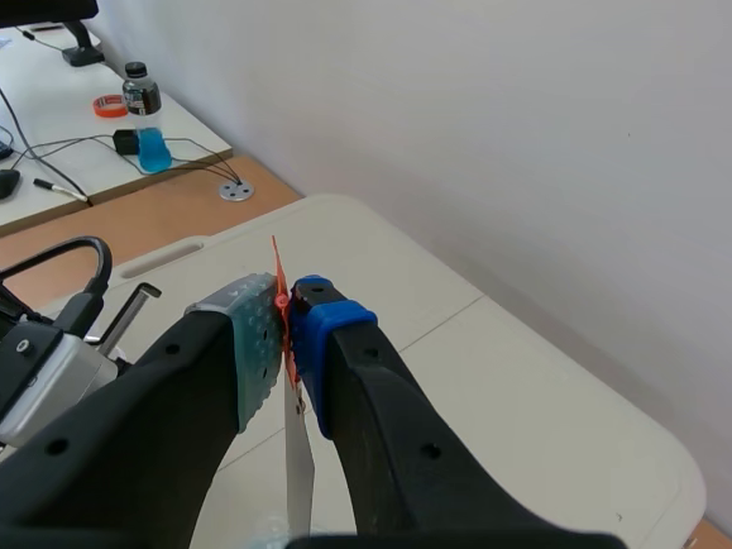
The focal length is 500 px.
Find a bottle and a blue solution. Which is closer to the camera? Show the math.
Bottle: at (140, 90), depth ≈ 95.0 cm
Blue solution: at (154, 153), depth ≈ 106.5 cm
Depths: 95.0 < 106.5
Closer to the camera: bottle
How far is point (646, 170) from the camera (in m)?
0.505
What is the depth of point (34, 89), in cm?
131.5
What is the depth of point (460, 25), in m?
0.599
